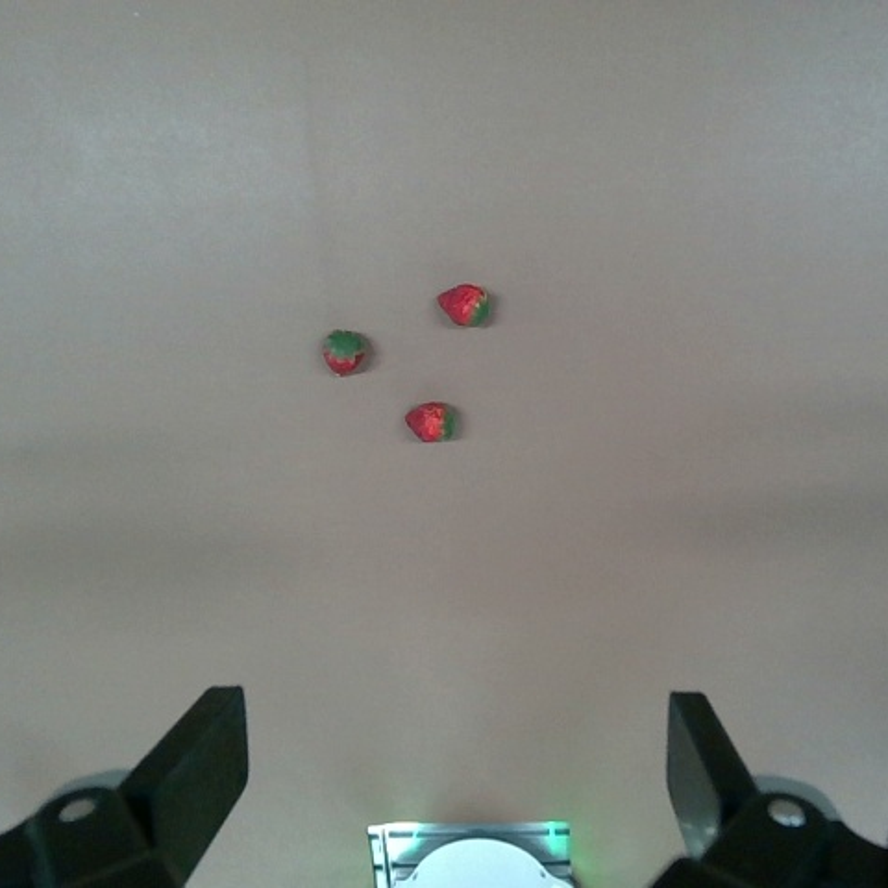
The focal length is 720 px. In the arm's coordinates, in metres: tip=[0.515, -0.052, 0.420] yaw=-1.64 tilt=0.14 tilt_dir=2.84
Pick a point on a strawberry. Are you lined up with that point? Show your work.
Strawberry: at (467, 304)
Spot straight below the gripper: (509, 389)
Offset right in the image ≈ -0.030 m
Offset up in the image ≈ 0.069 m
Image right, in the arm's axes = (cos(yaw), sin(yaw)) = (cos(-1.64), sin(-1.64)) = (-0.069, -0.998)
Image up, in the arm's axes = (-sin(yaw), cos(yaw)) = (0.998, -0.069)
Move = offset right × image right + offset up × image up = -0.030 × (-0.069, -0.998) + 0.069 × (0.998, -0.069) = (0.071, 0.025) m
Target = tip + move = (0.515, -0.052) + (0.071, 0.025) = (0.586, -0.027) m
Length of the move = √(0.071² + 0.025²) = 0.075 m
Lined up (within 0.02 m)? 0.075 ≥ 0.02, so no
